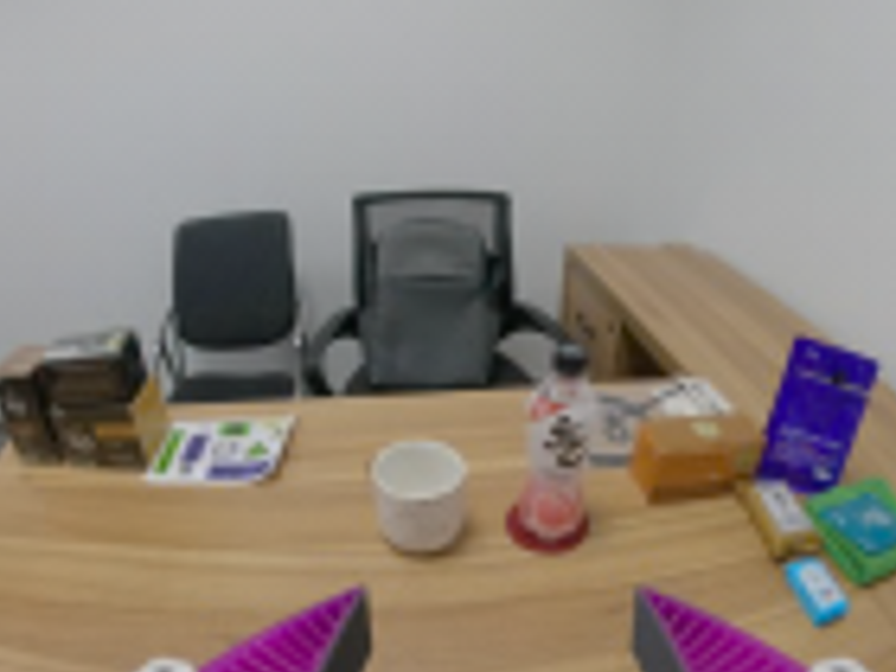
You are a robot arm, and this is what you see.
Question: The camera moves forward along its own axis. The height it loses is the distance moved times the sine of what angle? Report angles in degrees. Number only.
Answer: 25

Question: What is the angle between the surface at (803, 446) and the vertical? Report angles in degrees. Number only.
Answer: 23

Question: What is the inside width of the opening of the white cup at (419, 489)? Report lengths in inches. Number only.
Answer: 3.3

